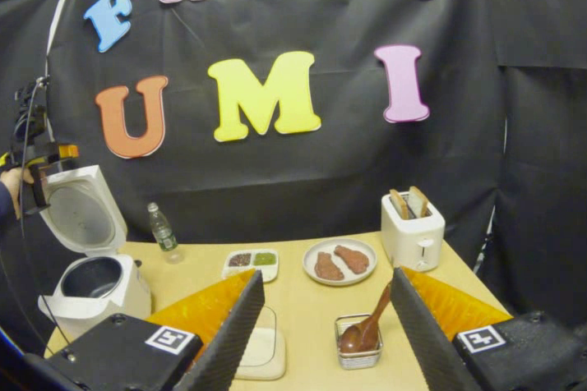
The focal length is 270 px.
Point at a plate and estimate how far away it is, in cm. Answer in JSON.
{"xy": [325, 246], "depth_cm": 77.1}
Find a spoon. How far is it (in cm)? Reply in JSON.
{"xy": [358, 341], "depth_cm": 36.1}
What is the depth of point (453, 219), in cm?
102.8
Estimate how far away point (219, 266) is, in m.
0.698
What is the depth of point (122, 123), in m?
0.704
